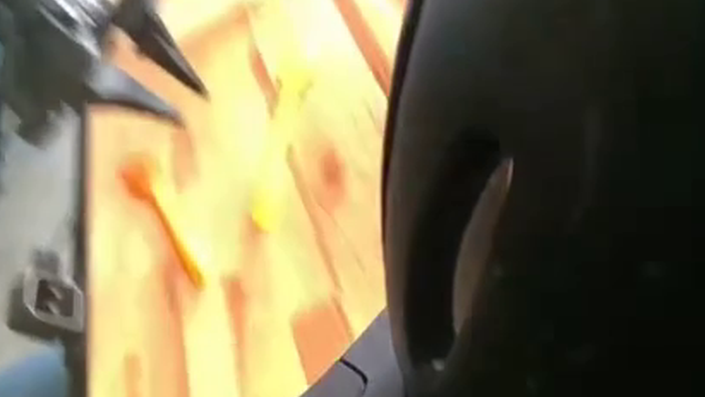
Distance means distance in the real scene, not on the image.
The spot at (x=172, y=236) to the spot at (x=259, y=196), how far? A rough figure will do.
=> 89 millimetres
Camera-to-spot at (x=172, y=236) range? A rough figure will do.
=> 486 millimetres
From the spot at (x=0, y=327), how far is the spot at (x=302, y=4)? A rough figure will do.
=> 2010 millimetres
